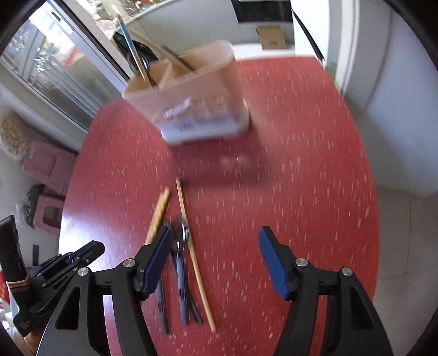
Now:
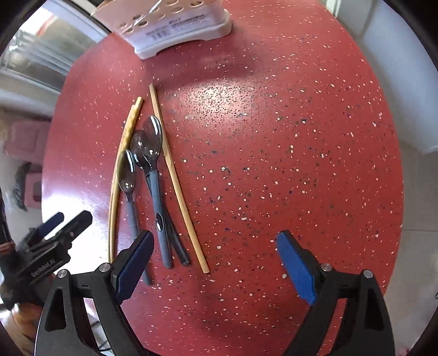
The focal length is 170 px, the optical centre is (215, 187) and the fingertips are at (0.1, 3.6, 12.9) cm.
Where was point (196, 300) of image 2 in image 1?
[203, 348]
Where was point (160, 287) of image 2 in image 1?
[175, 336]
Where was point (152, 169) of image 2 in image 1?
[178, 257]
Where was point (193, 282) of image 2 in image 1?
[203, 336]
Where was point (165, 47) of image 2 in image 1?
[190, 139]
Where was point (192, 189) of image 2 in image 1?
[209, 275]
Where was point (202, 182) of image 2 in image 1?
[217, 271]
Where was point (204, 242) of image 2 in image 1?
[214, 310]
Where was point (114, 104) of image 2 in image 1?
[142, 184]
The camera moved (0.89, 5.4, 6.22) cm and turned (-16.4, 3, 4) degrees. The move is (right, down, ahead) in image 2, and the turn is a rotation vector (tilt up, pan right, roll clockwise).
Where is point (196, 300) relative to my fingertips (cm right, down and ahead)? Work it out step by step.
In image 1: (203, 348)
Lens distortion: too large to triangulate
Depth by eye ≈ 16.1 cm
Right of the camera ≈ -2.2 cm
Down from the camera ≈ 12.9 cm
From the fingertips = (right, down, depth) - fingertips = (-2.2, 12.9, 16.1) - (0.1, 3.6, 12.9) = (-2.3, 9.3, 3.2) cm
Between the fingers? no
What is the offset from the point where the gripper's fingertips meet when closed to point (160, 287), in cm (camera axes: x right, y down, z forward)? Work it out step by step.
In image 1: (175, 336)
Lens distortion: significant, but it mostly cancels in the depth
Corrected for the turn = (175, 336) rotated by (16.4, -3, -4) degrees = (181, 269)
Parallax in x = 181 - 160 = 21 px
Pixels from centre = 181 - 215 = -34 px
Depth = (focal length * move right - pixels from centre * move ahead) / parallax = (170 * 0.89 - (-34) * 6.22) / 21 = (151.3 - (-211.48)) / 21 = 362.78 / 21 = 17.3 cm
Right of the camera ≈ -6.6 cm
Down from the camera ≈ 12.2 cm
From the fingertips = (right, down, depth) - fingertips = (-6.6, 12.2, 17.3) - (0.1, 3.6, 12.9) = (-6.7, 8.6, 4.4) cm
Between the fingers? no
